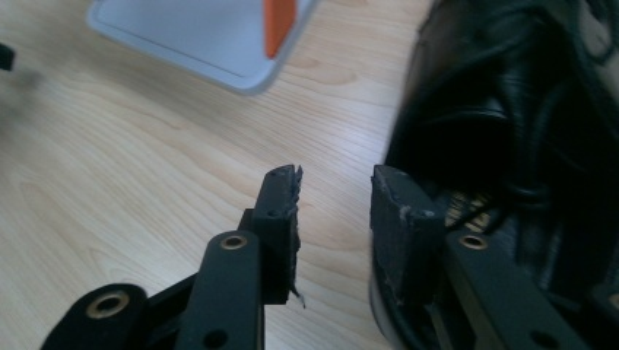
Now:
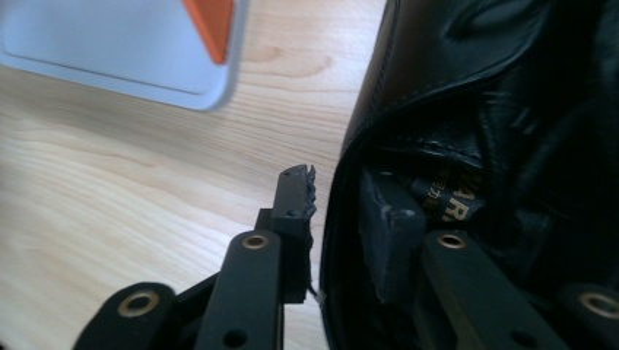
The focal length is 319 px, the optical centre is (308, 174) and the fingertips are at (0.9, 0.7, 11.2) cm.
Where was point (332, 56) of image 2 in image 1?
[357, 74]
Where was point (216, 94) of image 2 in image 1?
[258, 79]
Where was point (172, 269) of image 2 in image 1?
[159, 224]
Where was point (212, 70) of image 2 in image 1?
[261, 62]
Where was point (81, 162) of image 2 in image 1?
[115, 115]
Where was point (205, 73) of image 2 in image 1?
[254, 62]
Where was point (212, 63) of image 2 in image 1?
[263, 55]
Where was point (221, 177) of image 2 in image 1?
[236, 148]
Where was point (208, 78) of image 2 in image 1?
[255, 66]
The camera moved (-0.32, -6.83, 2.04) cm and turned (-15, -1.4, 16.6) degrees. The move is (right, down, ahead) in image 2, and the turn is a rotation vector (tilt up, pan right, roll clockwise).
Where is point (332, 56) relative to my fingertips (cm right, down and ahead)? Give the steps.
Match in image 1: (357, 74)
Lens distortion: small
Without the rotation = (357, 74) rotated by (15, 1.4, -16.6) degrees = (324, -41)
Disparity in y = -41 - 56 = -97 px
Pixels from centre = -41 - 174 = -215 px
Depth = (focal length * move down - pixels from centre * move ahead) / disparity = (319 * (-6.83) - (-215) * 2.04) / (-97) = (-2178.77 - (-438.6)) / (-97) = -1740.17 / (-97) = 17.9 cm
Right of the camera = (x - centre x) * depth / focal length = (332 - 308) * 17.9 / 319 = 1.3 cm
Down from the camera = (y - centre y) * depth / focal length = (56 - 174) * 17.9 / 319 = -6.6 cm
Offset = (right, down, depth) - fingertips = (1.3, -6.6, 17.9) - (0.9, 0.7, 11.2) = (0.4, -7.3, 6.7) cm
Between the fingers? no
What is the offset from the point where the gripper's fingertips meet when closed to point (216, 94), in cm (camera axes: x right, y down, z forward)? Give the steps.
Match in image 1: (258, 79)
Lens distortion: small
Without the rotation = (258, 79) rotated by (15, 1.4, -16.6) degrees = (220, 0)
Disparity in y = 0 - 94 = -94 px
Pixels from centre = 0 - 174 = -174 px
Depth = (focal length * move down - pixels from centre * move ahead) / disparity = (319 * (-6.83) - (-174) * 2.04) / (-94) = (-2178.77 - (-354.96)) / (-94) = -1823.81 / (-94) = 19.4 cm
Right of the camera = (x - centre x) * depth / focal length = (216 - 308) * 19.4 / 319 = -5.6 cm
Down from the camera = (y - centre y) * depth / focal length = (94 - 174) * 19.4 / 319 = -4.9 cm
Offset = (right, down, depth) - fingertips = (-5.6, -4.9, 19.4) - (0.9, 0.7, 11.2) = (-6.5, -5.6, 8.2) cm
Between the fingers? no
